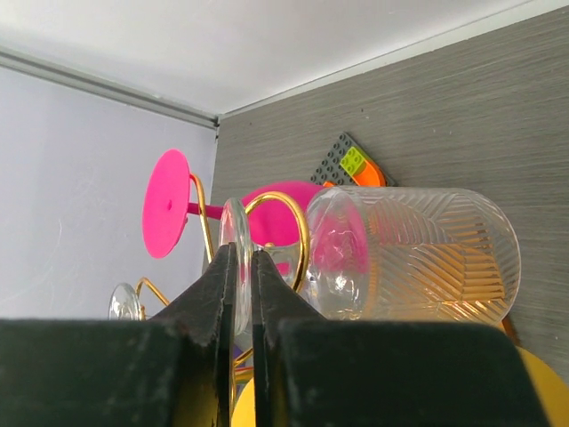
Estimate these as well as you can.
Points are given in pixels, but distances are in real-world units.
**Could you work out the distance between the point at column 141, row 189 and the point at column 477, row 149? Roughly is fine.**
About 68cm.

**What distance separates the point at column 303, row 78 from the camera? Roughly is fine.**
About 68cm.

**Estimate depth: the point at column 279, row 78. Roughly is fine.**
About 70cm.

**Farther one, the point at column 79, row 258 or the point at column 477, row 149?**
The point at column 79, row 258.

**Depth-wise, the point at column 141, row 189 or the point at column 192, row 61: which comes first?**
The point at column 192, row 61.

